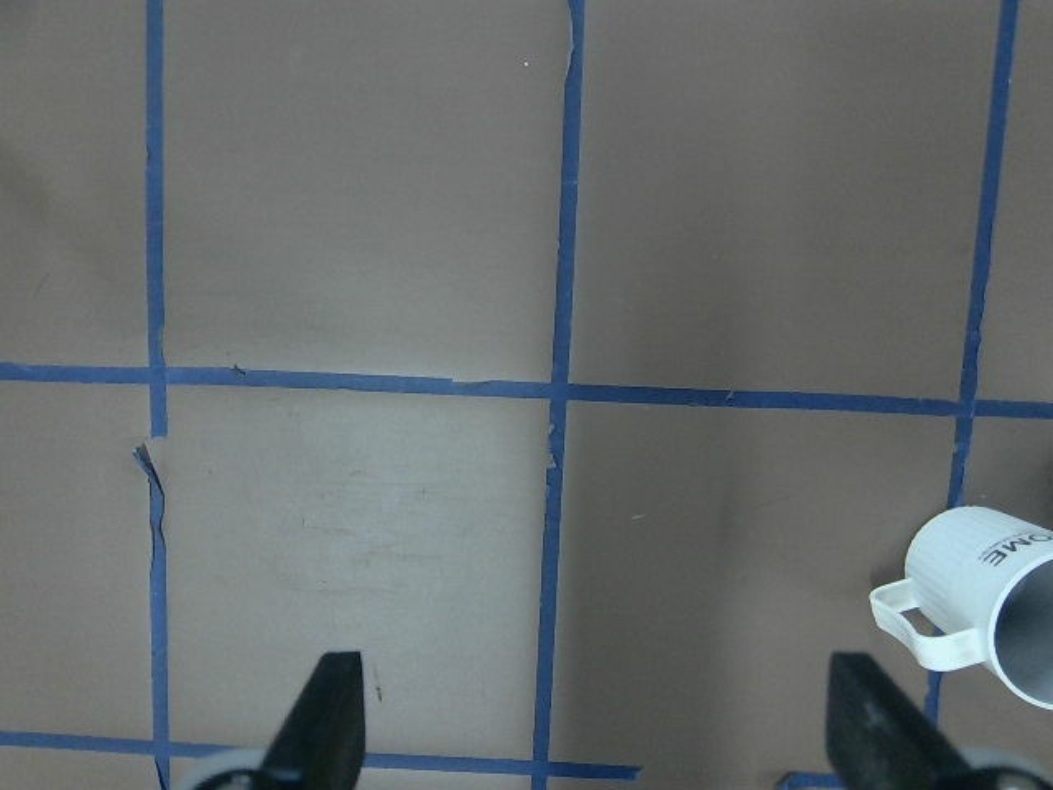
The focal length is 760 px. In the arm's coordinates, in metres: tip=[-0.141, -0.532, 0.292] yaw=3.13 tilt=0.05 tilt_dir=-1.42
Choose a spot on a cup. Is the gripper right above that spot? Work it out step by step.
Cup: pixel (978, 575)
Where the gripper would land: (560, 464)
Gap right in the image ≈ 0.210 m
Gap up in the image ≈ -0.051 m
Image right, in the arm's axes = (cos(yaw), sin(yaw)) = (cos(3.13), sin(3.13)) = (-1.000, 0.012)
Image up, in the arm's axes = (-sin(yaw), cos(yaw)) = (-0.012, -1.000)
Move = gap right × image right + gap up × image up = 0.210 × (-1.000, 0.012) + (-0.051) × (-0.012, -1.000) = (-0.209, 0.054) m
Goal = tip + move = (-0.141, -0.532) + (-0.209, 0.054) = (-0.350, -0.478) m
Length of the move = √((-0.209)² + 0.054²) = 0.216 m
Lined up (within 0.02 m)? 0.216 ≥ 0.02, so no
